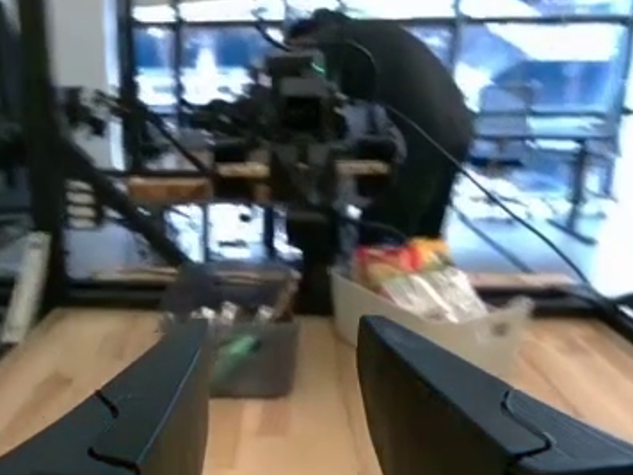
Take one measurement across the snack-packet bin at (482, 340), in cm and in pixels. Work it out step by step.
Real span ≈ 20.0 cm
Edges: (334, 310), (520, 339)
Apparent span = √((520 - 334)² + (339 - 310)²) = 188 px
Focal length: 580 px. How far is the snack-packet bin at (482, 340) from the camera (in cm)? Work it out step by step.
Distance = focal length · real span / apparent span = 580 · 20.0 / 188 = 61.7 cm
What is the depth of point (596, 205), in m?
4.312
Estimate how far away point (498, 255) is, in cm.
364.8
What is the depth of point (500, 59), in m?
4.131
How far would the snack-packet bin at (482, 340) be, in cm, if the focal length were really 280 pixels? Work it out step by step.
Distance = focal length · real span / apparent span = 280 · 20.0 / 188 = 29.8 cm
